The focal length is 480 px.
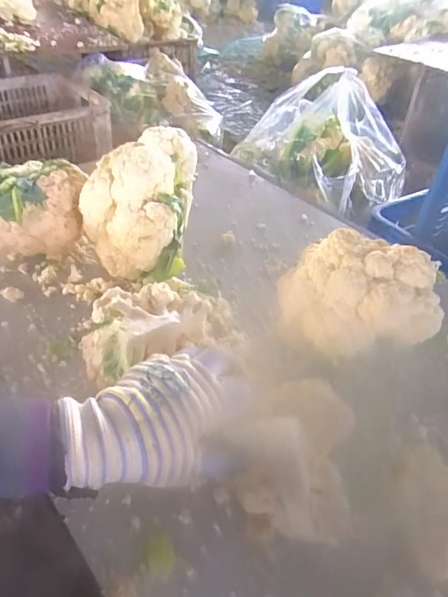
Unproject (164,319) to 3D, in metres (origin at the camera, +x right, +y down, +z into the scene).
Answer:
(-0.059, 0.021, 0.467)

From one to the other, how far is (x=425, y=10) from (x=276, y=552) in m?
2.521

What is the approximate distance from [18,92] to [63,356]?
1.213 m

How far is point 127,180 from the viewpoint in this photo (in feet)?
1.802

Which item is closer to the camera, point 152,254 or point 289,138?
point 152,254

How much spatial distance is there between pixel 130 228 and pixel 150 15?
160.9 centimetres

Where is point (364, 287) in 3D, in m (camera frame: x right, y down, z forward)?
(0.136, -0.011, 0.460)

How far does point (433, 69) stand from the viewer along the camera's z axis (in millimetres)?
1711

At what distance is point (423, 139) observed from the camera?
1.811 meters

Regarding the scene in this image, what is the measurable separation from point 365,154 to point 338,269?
0.675m

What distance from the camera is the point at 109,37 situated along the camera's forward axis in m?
1.494

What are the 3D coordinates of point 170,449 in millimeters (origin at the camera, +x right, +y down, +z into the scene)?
(-35, 101, 317)

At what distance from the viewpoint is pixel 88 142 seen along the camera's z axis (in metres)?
1.315

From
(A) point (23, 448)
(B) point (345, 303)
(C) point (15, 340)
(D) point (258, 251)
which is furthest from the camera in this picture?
(D) point (258, 251)

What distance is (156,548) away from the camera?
37.3 centimetres

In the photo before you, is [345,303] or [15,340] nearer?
[345,303]

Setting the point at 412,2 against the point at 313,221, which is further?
the point at 412,2

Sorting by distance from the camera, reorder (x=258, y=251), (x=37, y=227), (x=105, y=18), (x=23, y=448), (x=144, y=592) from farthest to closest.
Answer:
1. (x=105, y=18)
2. (x=258, y=251)
3. (x=37, y=227)
4. (x=144, y=592)
5. (x=23, y=448)

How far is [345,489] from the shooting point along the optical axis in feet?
1.317

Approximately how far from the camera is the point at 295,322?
0.508m

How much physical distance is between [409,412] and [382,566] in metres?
0.168

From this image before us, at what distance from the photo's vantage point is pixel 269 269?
67.0 cm

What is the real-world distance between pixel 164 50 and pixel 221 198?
4.002 ft
